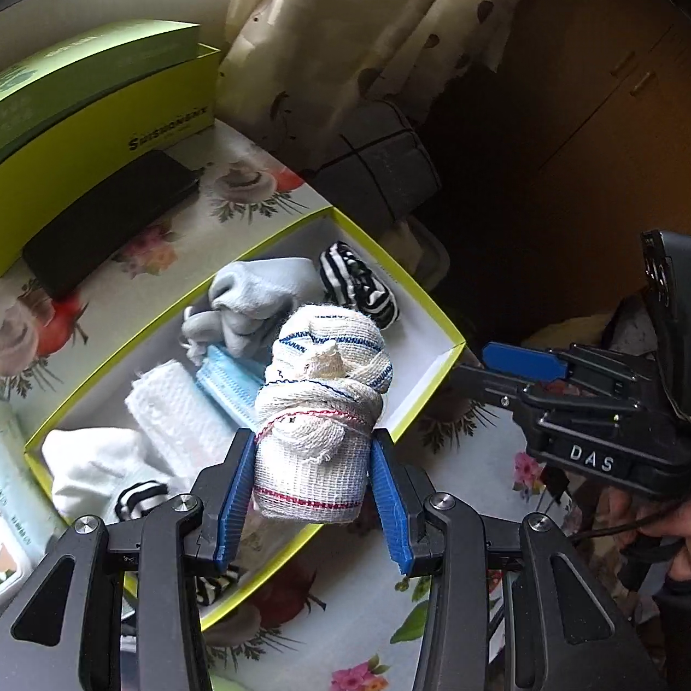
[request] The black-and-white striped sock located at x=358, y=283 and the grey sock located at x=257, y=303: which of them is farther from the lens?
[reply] The black-and-white striped sock.
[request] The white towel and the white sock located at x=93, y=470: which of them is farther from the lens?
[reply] The white towel.
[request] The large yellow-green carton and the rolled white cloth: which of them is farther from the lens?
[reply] The large yellow-green carton.
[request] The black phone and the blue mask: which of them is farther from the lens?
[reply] The black phone.
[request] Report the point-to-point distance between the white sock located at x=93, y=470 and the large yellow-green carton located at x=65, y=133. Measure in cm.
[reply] 24.1 centimetres.
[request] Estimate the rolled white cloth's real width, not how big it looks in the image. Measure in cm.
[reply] 4.2 centimetres.
